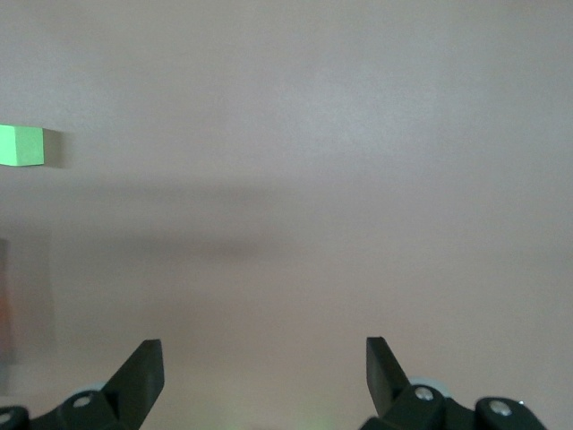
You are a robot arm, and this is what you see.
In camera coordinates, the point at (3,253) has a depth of 24.2 inches.
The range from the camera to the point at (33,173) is 23.1 inches.
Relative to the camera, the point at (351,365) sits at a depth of 25.6 inches.
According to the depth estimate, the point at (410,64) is 21.5 inches from the camera.
